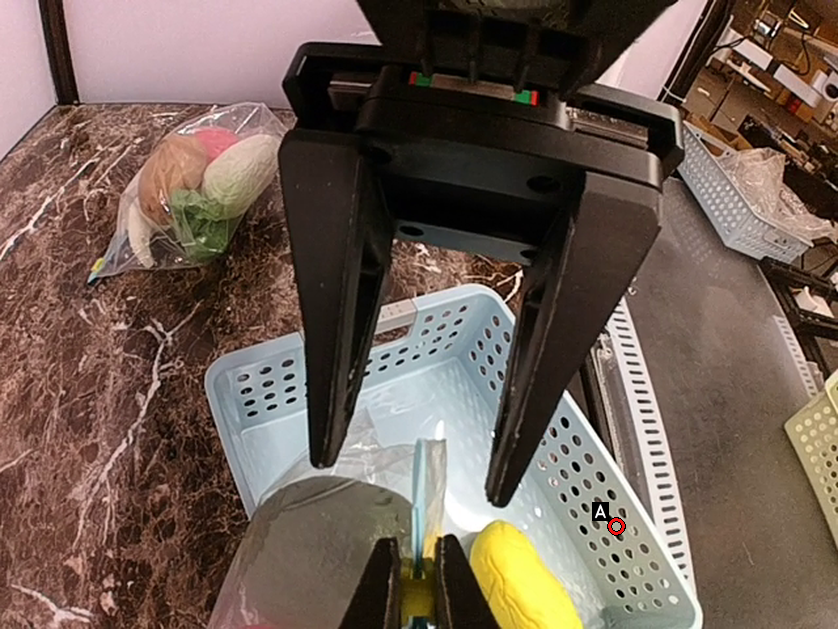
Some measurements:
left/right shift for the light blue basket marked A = Right 5.4 inches
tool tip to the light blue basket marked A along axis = 4.6 inches
